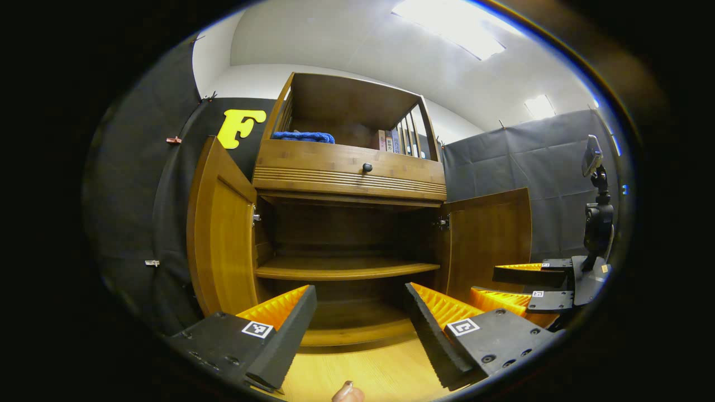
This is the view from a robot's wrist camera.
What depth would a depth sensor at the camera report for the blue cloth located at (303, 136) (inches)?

I'd say 19.2 inches.

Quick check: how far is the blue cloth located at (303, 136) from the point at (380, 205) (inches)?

Just about 13.0 inches.

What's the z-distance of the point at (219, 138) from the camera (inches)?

Its depth is about 28.4 inches.

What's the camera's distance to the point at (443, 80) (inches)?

The point at (443, 80) sits about 61.9 inches away.

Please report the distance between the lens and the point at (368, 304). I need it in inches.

Around 29.9 inches.

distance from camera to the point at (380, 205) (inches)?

Maybe 20.5 inches.

